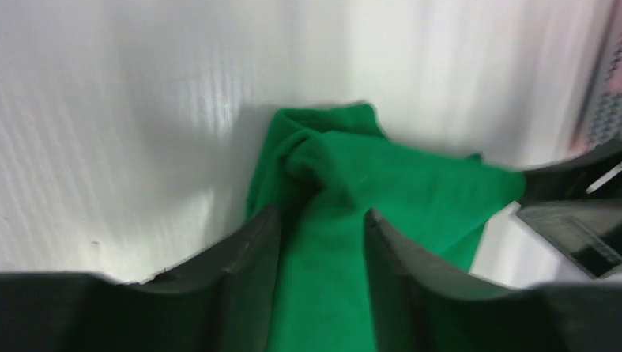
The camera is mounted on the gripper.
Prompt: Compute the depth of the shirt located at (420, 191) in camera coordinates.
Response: ~0.217 meters

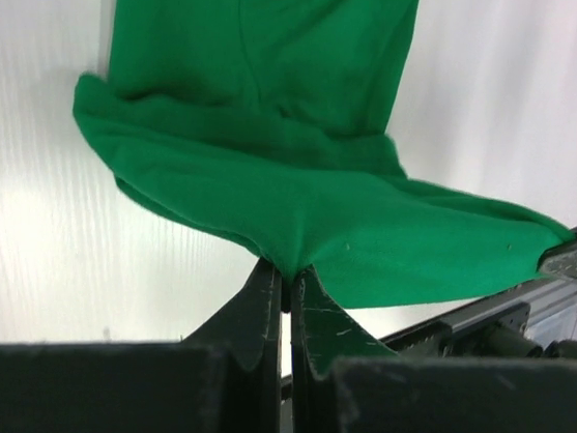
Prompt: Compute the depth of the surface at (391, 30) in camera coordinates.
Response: ~0.338 meters

